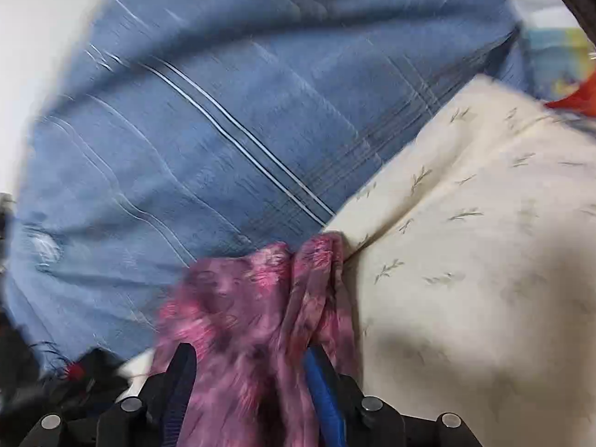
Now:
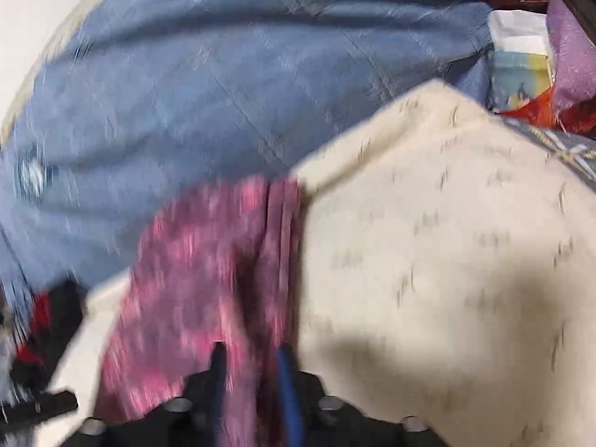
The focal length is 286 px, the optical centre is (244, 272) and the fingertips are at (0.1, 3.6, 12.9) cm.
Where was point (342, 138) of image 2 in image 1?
[388, 170]
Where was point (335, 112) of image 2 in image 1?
[373, 137]
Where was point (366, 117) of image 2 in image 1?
[412, 139]
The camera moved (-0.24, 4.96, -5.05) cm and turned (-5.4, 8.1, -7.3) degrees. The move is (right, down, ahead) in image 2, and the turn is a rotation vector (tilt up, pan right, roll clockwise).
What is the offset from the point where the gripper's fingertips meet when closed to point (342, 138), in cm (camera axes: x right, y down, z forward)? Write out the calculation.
Match in image 1: (388, 170)
Lens distortion: too large to triangulate
Estimated depth ≈ 26.7 cm
Right of the camera ≈ 10.4 cm
Down from the camera ≈ -14.4 cm
Offset = (right, down, depth) - fingertips = (10.4, -14.4, 26.7) - (0.1, 3.6, 12.9) = (10.3, -18.0, 13.8) cm
Between the fingers? no
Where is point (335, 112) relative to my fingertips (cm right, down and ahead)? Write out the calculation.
Match in image 1: (373, 137)
Lens distortion: too large to triangulate
Estimated depth ≈ 25.9 cm
Right of the camera ≈ 9.7 cm
Down from the camera ≈ -17.2 cm
Offset = (right, down, depth) - fingertips = (9.7, -17.2, 25.9) - (0.1, 3.6, 12.9) = (9.6, -20.8, 13.0) cm
Between the fingers? no
